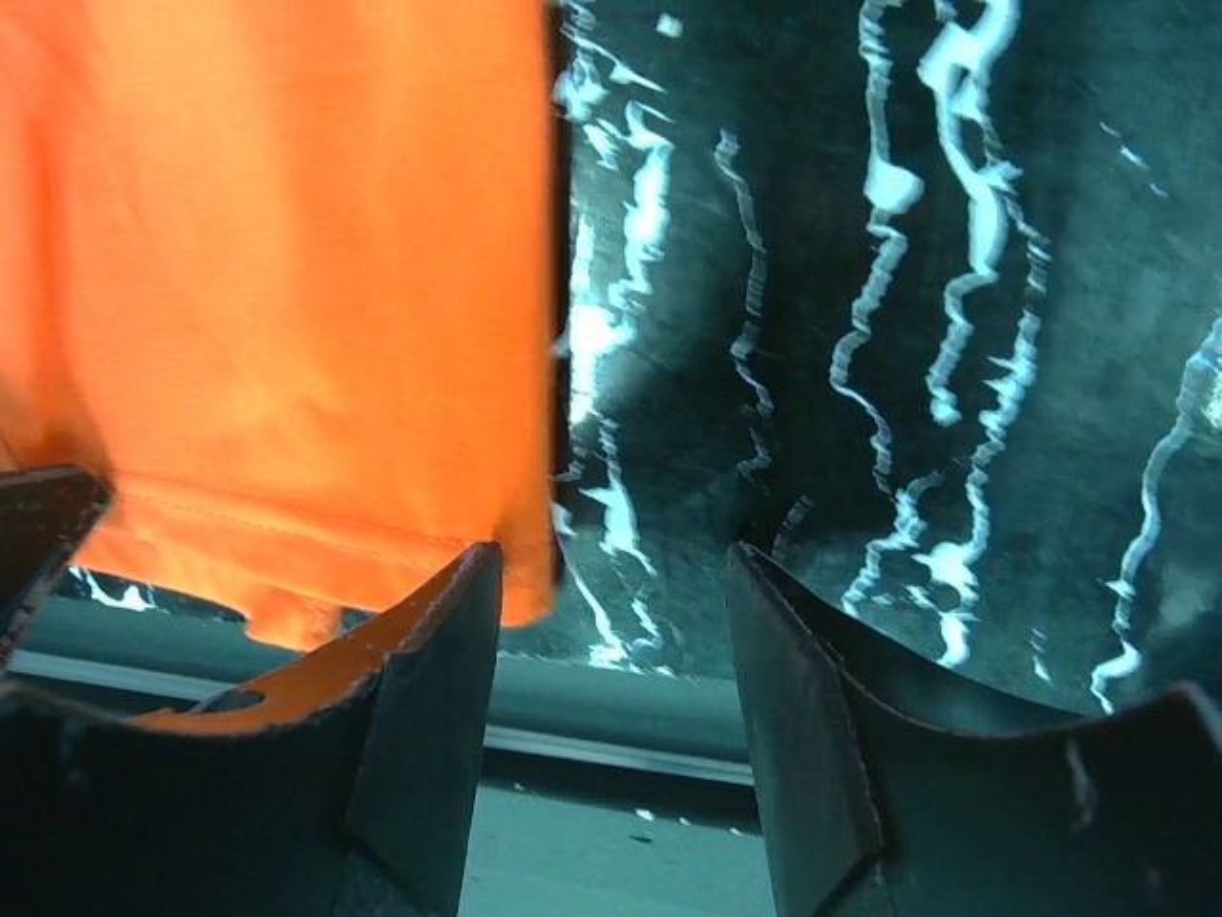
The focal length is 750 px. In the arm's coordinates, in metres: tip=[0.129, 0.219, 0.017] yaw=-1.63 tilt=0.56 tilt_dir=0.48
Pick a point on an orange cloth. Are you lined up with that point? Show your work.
Orange cloth: at (277, 205)
Where the gripper would land: (624, 541)
Error right in the image: about -0.064 m
Error up in the image: about 0.068 m
Image right, in the arm's axes = (cos(yaw), sin(yaw)) = (cos(-1.63), sin(-1.63)) = (-0.059, -0.998)
Image up, in the arm's axes = (-sin(yaw), cos(yaw)) = (0.998, -0.059)
Move = error right * image right + error up * image up = -0.064 * (-0.059, -0.998) + 0.068 * (0.998, -0.059) = (0.072, 0.060) m
Goal = tip + move = (0.129, 0.219) + (0.072, 0.060) = (0.201, 0.279) m
Length of the move = sqrt(0.072^2 + 0.060^2) = 0.094 m
Lined up (within 0.02 m)? 0.094 >= 0.02, so no
